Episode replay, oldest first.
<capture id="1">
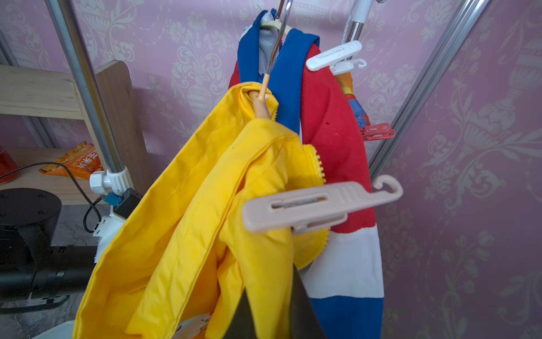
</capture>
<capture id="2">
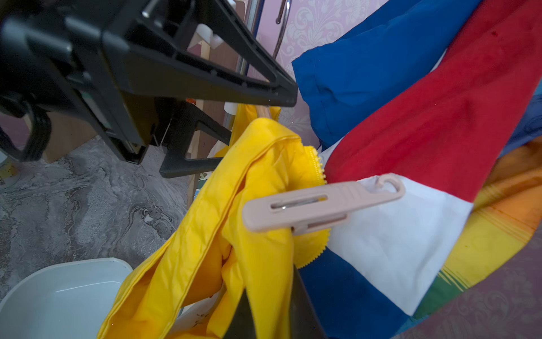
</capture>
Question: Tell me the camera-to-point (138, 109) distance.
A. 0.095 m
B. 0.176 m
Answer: A.

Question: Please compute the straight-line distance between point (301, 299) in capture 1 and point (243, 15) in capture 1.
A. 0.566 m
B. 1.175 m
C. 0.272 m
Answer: A.

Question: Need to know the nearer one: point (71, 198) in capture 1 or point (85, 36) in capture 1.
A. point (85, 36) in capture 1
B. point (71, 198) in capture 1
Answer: B.

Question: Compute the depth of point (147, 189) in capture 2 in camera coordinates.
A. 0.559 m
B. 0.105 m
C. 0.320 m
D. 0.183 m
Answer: A.

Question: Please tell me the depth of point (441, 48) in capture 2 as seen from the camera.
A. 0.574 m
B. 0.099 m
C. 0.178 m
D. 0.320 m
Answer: C.

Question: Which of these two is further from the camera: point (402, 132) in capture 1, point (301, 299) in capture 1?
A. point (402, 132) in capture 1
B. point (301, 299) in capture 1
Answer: A.

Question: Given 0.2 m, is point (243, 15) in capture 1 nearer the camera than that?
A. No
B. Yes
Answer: A.

